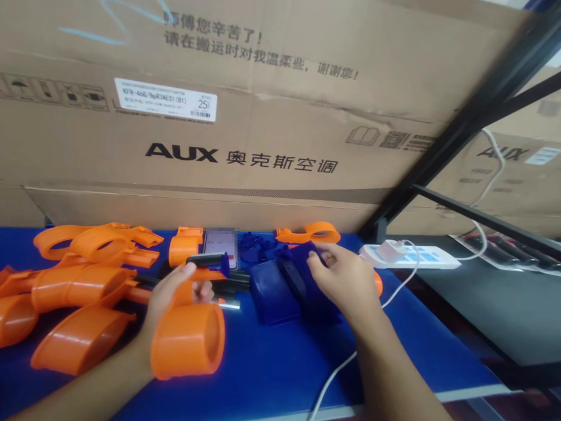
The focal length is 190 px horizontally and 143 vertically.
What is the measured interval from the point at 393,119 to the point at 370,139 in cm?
5.2

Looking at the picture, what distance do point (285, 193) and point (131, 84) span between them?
366 millimetres

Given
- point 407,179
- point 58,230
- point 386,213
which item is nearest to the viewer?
point 58,230

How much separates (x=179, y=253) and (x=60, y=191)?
0.314 m

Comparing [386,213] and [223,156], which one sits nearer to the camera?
[223,156]

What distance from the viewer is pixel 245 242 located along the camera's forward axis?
46.6 centimetres

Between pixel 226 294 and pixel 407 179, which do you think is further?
pixel 407 179

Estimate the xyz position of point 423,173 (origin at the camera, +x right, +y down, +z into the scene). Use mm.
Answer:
(316, -112, 480)

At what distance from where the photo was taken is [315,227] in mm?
518

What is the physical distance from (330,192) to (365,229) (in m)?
0.215

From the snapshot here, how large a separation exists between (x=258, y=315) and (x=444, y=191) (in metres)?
0.597

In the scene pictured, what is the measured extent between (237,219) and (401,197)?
425 mm

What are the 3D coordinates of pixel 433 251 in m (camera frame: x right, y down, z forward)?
(0.405, 0.143, 0.589)

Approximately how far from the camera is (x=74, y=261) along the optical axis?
0.927ft

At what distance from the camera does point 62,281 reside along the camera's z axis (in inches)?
9.36

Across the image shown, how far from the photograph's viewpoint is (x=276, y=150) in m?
0.370

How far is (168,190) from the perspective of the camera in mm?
388

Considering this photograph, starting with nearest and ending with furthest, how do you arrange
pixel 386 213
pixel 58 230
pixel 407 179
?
pixel 58 230 → pixel 407 179 → pixel 386 213

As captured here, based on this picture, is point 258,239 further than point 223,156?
Yes

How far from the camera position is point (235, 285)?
35.0cm

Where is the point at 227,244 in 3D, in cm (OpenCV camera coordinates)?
(-14.0, 11.9, 47.9)

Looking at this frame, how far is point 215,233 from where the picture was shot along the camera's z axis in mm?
493

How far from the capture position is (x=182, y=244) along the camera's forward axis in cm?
34.3
